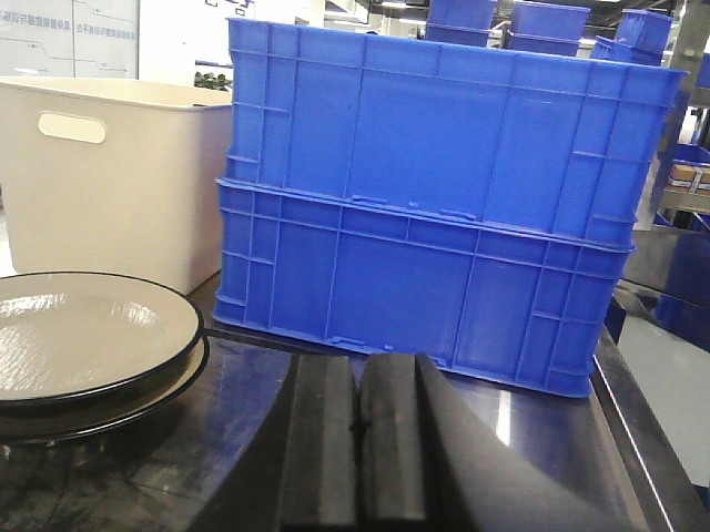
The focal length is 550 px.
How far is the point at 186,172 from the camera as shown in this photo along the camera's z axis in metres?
0.611

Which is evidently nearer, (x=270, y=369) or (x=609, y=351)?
(x=270, y=369)

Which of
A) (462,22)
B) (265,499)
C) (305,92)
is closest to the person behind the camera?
(265,499)

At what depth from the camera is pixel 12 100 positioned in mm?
588

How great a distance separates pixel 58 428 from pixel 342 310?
11.52 inches

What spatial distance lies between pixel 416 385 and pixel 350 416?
0.017 m

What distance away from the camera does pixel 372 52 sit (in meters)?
0.511

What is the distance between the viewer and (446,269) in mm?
554

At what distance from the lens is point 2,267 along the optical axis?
0.691 m

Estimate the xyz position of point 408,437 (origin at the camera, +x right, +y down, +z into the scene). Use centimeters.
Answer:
(0.8, 3.0, 8.6)

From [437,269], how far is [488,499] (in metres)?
0.495

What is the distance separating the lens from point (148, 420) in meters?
0.447

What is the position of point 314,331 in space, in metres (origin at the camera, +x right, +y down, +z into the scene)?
(-0.046, 0.093, 0.601)

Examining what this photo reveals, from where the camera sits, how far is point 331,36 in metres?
0.508

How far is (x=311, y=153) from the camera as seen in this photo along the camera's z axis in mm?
549

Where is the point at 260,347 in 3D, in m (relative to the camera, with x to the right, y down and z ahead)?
(-0.101, 0.106, 0.576)

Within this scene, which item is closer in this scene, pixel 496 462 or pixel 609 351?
pixel 496 462

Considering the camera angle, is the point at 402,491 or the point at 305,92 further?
the point at 305,92

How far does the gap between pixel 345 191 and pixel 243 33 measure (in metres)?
0.180

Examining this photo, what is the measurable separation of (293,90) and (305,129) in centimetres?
3.9

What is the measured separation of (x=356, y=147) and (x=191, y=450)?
0.308 meters

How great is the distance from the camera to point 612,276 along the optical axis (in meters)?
0.537

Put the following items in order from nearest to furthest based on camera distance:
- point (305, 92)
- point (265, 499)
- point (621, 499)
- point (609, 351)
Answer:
point (265, 499) → point (621, 499) → point (305, 92) → point (609, 351)
